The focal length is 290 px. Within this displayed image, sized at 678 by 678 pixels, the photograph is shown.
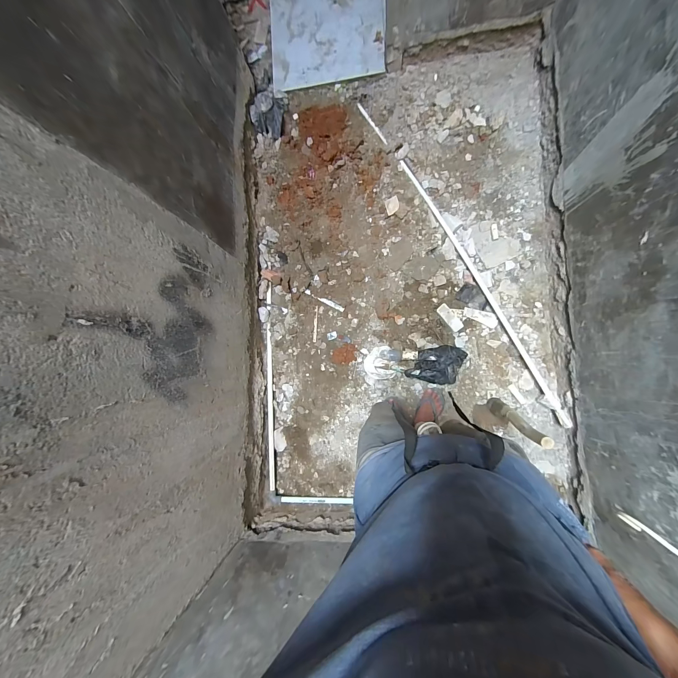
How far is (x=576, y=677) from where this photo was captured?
164 mm

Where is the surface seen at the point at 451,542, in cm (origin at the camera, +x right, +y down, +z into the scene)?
(12.0, 21.7, 30.5)

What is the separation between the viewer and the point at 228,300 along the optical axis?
1.21 m

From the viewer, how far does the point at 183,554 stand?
35.71 inches

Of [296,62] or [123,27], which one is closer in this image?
[123,27]

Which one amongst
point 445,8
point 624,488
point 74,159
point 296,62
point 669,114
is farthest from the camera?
point 296,62

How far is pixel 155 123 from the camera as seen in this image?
0.85 meters

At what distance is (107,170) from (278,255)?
874mm

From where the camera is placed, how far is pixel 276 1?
165.0 cm

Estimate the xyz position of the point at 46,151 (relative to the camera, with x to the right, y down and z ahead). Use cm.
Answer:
(-58.8, -37.5, 57.4)

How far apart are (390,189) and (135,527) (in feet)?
5.54

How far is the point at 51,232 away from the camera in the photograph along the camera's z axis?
577mm

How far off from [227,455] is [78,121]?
1108mm

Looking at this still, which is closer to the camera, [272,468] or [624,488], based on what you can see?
[624,488]

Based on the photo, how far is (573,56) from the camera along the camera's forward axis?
111.5 centimetres

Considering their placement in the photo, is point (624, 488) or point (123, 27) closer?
point (123, 27)

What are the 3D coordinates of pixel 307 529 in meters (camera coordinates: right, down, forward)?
(-0.145, 0.873, 1.307)

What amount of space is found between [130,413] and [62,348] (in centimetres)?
22.8

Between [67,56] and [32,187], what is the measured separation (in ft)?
1.06

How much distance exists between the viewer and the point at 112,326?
69.9 cm

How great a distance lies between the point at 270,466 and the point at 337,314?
898 mm

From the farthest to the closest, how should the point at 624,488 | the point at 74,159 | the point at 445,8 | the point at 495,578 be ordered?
the point at 445,8 → the point at 624,488 → the point at 74,159 → the point at 495,578

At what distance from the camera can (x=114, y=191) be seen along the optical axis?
0.71 meters
